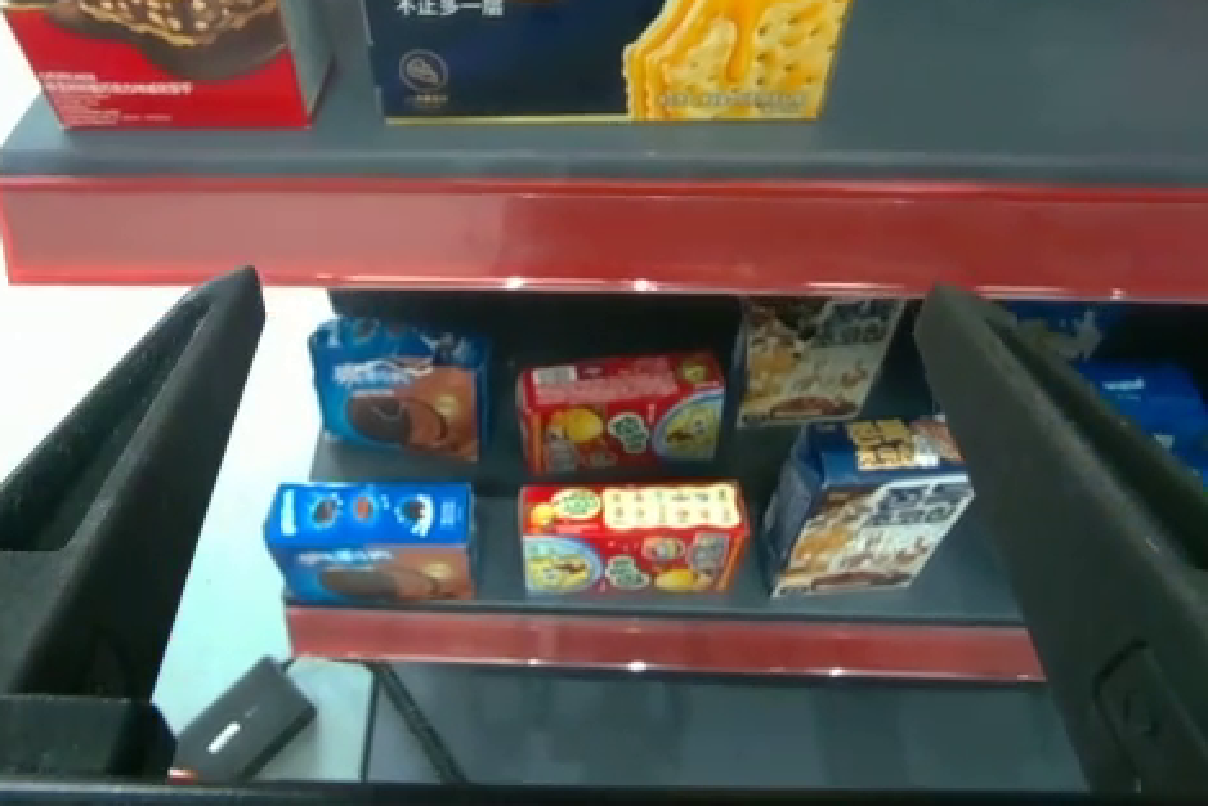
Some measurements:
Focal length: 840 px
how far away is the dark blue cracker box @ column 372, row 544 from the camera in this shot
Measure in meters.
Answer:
0.51
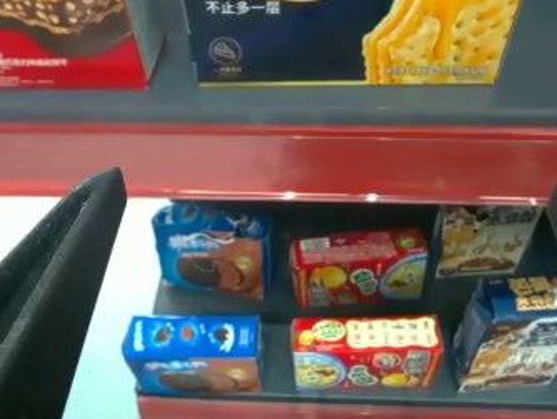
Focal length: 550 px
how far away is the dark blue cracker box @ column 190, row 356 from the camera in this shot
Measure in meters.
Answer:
0.50
